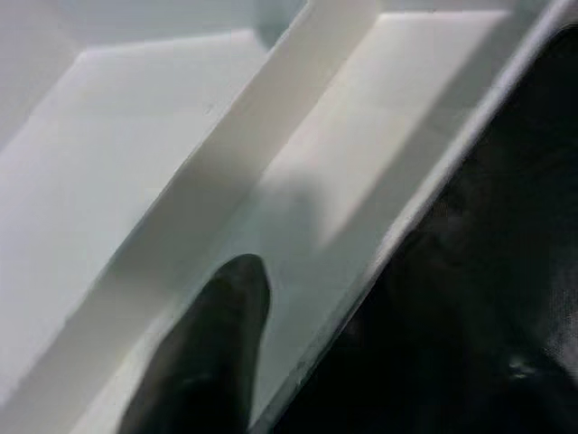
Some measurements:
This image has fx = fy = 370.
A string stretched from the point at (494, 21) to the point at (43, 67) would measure twelve inches.
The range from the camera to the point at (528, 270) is four inches.
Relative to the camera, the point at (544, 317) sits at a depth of four inches.
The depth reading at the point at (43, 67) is eleven inches.
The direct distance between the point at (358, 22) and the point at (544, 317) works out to five inches.
